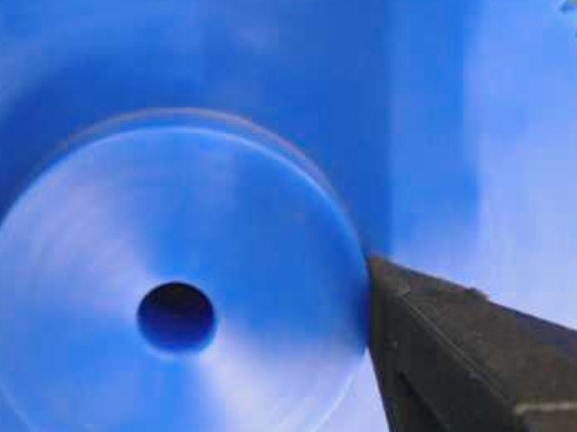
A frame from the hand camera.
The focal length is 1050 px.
What's the distance to the large gear at pixel x=177, y=58 from the camera position? In centimetres, please.
15.7
What distance separates the spot at pixel x=45, y=51 from the camera? In centimetres, please.
15.4
How far is the spot at pixel x=332, y=53 from me, looking through this camera? In centimetres, please.
15.9
Find the distance between the spot at pixel x=414, y=213 and the camera. In centimetres, please.
16.9
